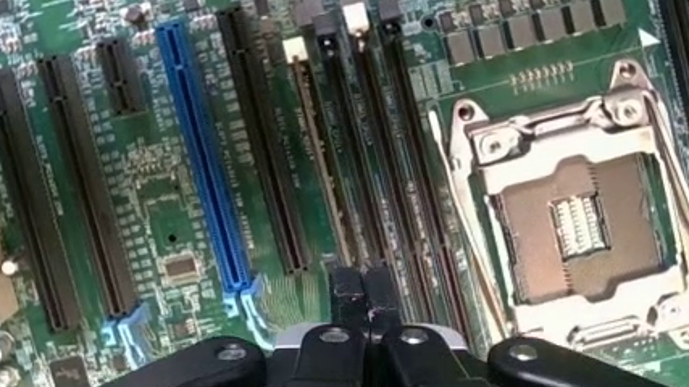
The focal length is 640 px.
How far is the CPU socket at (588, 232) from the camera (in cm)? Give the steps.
True span: about 8.3 cm
Edges: (555, 107), (618, 341)
Span in pixels = sqrt((618 - 555)^2 + (341 - 107)^2) = 242 px
Depth = focal length * true span / span in pixels = 640 * 8.3 / 242 = 22.0 cm
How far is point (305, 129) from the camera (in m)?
0.21
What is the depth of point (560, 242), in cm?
21.3
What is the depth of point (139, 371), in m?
0.10
